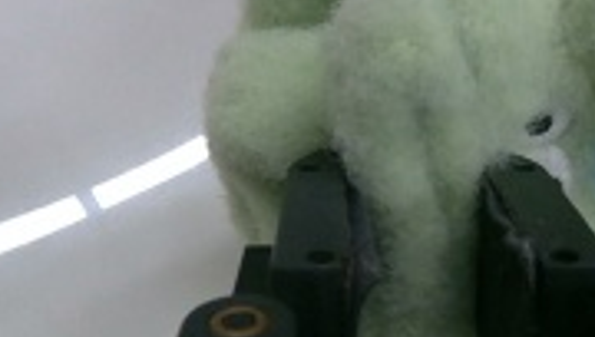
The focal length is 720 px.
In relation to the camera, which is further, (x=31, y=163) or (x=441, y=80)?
(x=31, y=163)

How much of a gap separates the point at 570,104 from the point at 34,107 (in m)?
0.147

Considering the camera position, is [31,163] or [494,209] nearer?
[494,209]

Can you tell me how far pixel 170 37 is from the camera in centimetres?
21.1

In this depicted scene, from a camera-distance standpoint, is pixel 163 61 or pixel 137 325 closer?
pixel 137 325

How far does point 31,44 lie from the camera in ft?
0.656

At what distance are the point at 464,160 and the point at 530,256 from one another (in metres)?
0.020

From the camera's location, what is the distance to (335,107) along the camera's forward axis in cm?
8.9

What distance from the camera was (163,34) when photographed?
0.692ft

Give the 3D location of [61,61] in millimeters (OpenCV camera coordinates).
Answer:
(-64, -29, 201)

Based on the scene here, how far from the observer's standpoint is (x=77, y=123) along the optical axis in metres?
0.196

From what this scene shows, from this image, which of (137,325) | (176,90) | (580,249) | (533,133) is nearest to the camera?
(580,249)

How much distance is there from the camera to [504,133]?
0.302ft

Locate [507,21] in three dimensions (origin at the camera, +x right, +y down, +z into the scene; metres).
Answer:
(0.026, -0.018, 0.086)

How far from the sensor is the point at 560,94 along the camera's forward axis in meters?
0.092

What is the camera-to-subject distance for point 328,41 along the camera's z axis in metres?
0.089

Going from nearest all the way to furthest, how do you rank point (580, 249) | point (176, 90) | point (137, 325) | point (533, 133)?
point (580, 249), point (533, 133), point (137, 325), point (176, 90)

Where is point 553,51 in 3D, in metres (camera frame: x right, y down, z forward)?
(0.033, -0.015, 0.090)

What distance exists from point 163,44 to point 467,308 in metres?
0.142

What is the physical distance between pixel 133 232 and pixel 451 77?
0.125 metres

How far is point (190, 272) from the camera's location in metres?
0.191

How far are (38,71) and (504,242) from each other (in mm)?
154

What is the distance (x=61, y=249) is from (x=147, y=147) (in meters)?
0.035
